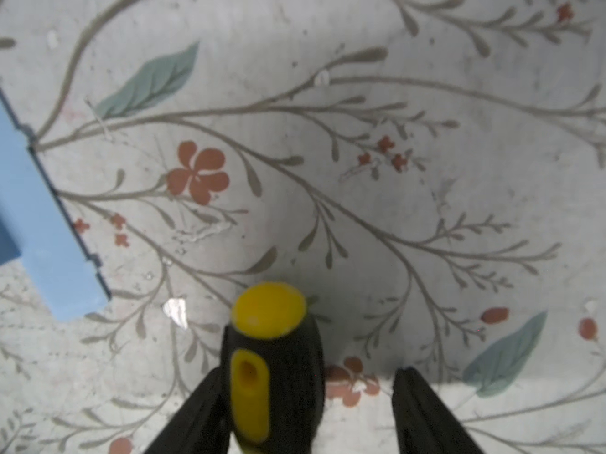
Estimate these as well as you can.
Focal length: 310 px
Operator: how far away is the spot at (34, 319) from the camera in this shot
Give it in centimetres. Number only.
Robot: 9.8
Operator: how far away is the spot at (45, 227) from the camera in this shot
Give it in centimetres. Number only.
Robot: 8.8
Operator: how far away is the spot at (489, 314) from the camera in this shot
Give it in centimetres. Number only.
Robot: 9.6
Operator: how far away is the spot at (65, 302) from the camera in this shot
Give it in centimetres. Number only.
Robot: 9.5
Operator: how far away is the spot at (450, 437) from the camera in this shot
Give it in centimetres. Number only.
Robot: 6.6
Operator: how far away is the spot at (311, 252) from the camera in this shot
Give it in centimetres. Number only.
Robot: 9.0
